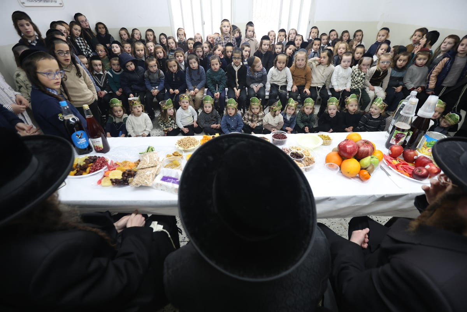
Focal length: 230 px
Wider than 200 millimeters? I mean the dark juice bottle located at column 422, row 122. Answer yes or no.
no

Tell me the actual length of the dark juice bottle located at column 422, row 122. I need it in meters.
Probably 0.304 meters.

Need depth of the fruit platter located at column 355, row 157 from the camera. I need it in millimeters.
I'd say 1151 millimeters.

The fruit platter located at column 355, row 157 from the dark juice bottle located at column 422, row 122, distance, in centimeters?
About 41.7 centimeters, straight-line.

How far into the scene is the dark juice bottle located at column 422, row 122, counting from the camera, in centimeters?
Depth: 121.1 centimeters.

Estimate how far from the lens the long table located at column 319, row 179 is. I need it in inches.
It's 44.1 inches away.

